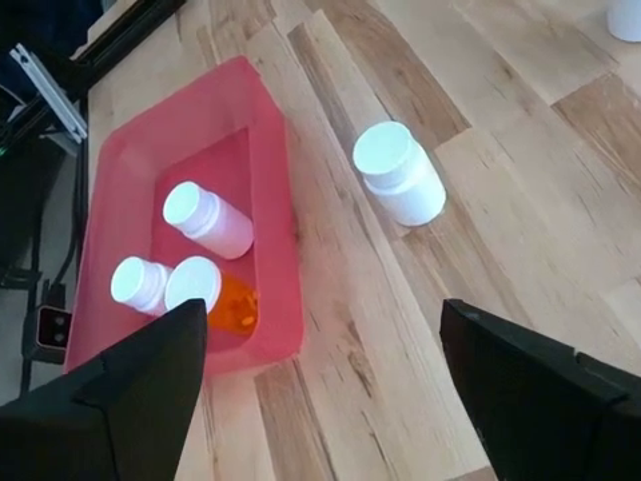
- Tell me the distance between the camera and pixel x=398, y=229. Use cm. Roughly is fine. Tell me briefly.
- Depth: 31cm.
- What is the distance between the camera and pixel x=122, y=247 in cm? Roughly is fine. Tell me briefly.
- Looks like 40cm.
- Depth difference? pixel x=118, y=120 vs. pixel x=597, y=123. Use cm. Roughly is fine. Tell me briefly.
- Roughly 30cm.
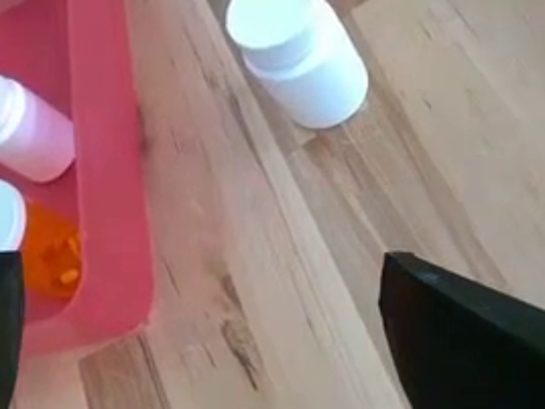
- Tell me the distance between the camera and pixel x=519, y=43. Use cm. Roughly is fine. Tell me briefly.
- Depth: 28cm.
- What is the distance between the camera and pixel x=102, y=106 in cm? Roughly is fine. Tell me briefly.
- Looks like 30cm.
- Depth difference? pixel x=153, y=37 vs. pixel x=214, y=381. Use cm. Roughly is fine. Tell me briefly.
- Roughly 8cm.
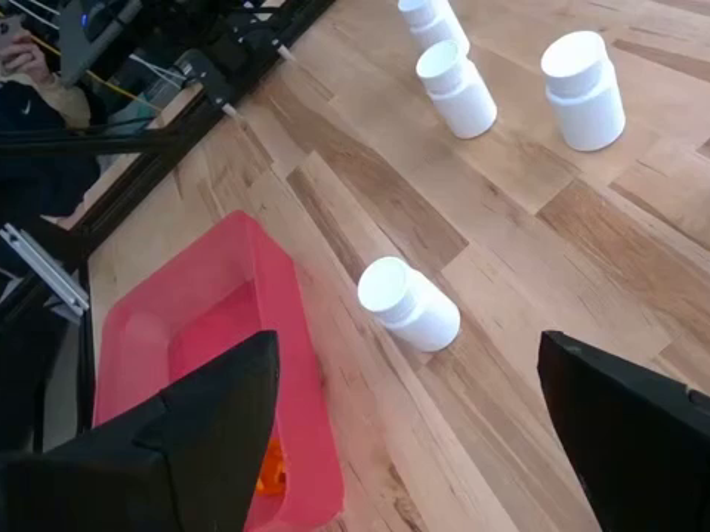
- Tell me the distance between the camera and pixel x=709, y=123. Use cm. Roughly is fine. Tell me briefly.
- Depth: 28cm.
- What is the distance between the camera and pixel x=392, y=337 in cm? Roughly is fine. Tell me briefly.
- Looks like 35cm.
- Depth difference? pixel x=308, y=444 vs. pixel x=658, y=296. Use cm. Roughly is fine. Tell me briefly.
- Roughly 4cm.
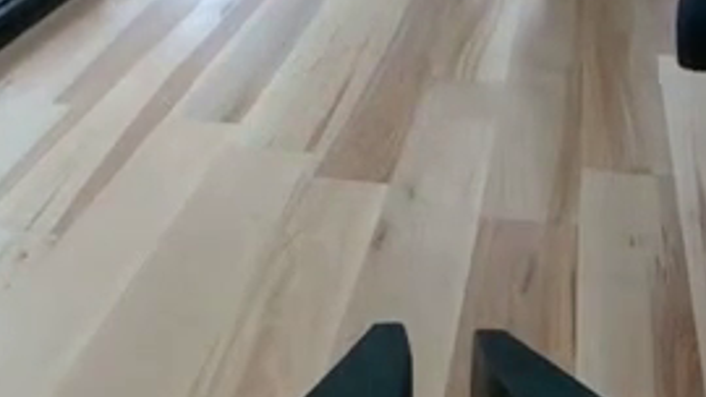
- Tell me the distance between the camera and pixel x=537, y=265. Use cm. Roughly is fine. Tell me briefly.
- Depth: 35cm.
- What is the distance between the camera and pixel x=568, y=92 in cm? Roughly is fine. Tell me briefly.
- Looks like 48cm.
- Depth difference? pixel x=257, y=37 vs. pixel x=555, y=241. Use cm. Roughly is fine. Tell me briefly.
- Roughly 19cm.
